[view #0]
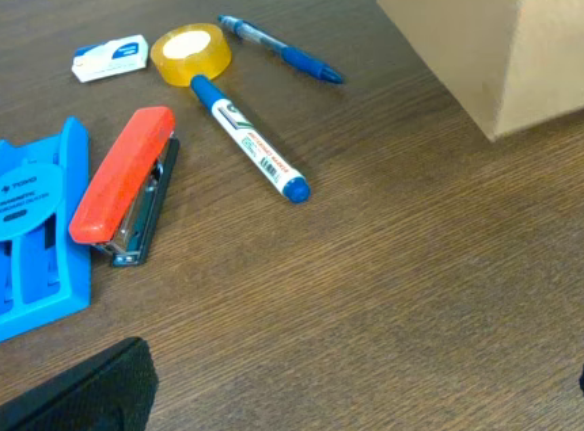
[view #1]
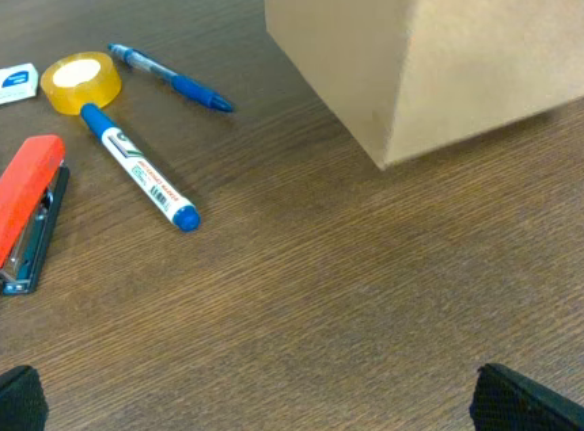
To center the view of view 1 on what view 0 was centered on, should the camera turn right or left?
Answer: left
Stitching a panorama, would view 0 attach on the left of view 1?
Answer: yes
